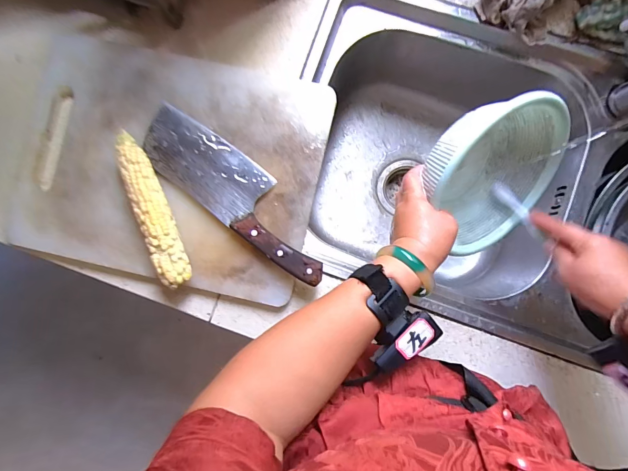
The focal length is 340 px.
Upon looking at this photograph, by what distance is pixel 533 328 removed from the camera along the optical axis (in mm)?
463

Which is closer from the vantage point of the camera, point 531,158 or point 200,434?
point 200,434

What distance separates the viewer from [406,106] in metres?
0.65

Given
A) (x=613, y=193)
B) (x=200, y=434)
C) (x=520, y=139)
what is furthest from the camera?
(x=613, y=193)

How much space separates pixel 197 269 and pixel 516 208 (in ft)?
1.34

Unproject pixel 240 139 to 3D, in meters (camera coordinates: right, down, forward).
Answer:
(-0.097, -0.125, 0.446)

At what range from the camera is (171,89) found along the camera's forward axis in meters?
0.45

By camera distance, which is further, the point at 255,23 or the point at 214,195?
the point at 255,23

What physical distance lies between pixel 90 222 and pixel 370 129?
0.49 metres

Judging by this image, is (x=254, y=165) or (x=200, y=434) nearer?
(x=200, y=434)

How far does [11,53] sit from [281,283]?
19.75 inches

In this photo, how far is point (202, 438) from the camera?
0.673ft

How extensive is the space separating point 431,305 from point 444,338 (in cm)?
4.4

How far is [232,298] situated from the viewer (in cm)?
44.9

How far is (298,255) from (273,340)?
0.15 metres

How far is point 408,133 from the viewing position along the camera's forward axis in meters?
0.65

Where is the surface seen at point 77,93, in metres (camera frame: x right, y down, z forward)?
(-0.323, -0.193, 0.457)

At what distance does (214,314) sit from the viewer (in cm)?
45.1

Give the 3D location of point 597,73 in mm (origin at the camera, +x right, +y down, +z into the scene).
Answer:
(377, -216, 479)

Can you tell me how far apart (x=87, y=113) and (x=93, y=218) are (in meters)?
0.14

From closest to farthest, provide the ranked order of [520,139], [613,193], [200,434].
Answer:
[200,434]
[520,139]
[613,193]

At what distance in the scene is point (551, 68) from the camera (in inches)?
19.09

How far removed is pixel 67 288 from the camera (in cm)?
118.2
